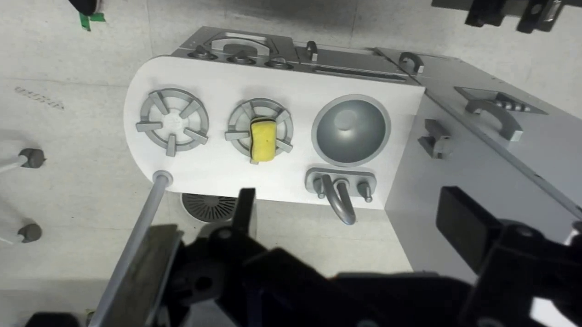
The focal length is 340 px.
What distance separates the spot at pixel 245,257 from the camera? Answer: 99 mm.
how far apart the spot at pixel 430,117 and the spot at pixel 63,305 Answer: 1803 mm.
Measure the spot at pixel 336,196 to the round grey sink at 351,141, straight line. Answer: 136 mm.
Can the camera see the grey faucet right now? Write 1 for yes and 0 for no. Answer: 1
